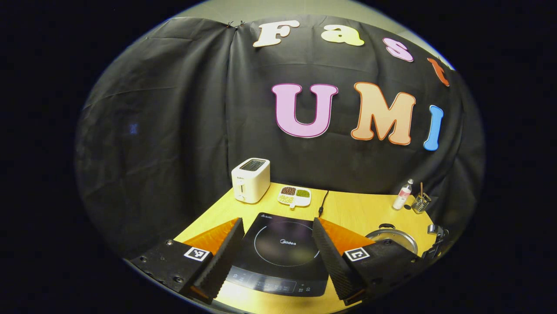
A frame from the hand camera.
Depth comparison between the wooden table @ (361, 209) and pixel (283, 242): which is farther?
(A) pixel (283, 242)
(B) the wooden table @ (361, 209)
B
Has the cooktop @ (280, 253) got more than 12 cm of space between it and the camera?
(A) Yes
(B) No
A
What's the spatial distance between the white toaster @ (250, 179) and the wooden table @ (361, 209)?
(A) 51.0 cm
(B) 239.6 cm
(C) 110.5 cm
(D) 519.5 cm
A
what is distance of pixel (267, 121) to the camera
(A) 17.0 cm
(B) 8.6 cm
(C) 66.0 cm
(D) 33.5 cm
C
Can you tell how far the white toaster @ (250, 179) is from the camera?
(A) 51.7 cm
(B) 95.0 cm
A
Estimate the distance from the camera to pixel (211, 184).
(A) 73.1 cm
(B) 52.0 cm
A
